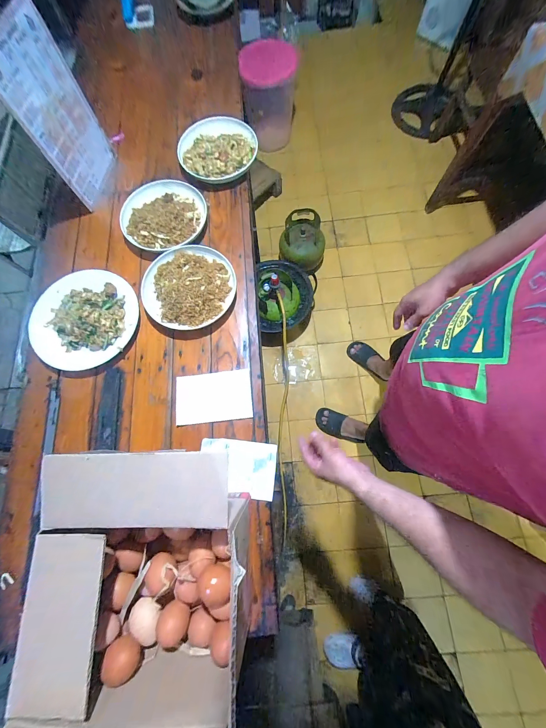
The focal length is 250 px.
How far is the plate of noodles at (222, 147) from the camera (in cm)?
70.2
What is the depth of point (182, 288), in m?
0.575
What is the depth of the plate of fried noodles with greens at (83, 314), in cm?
58.0
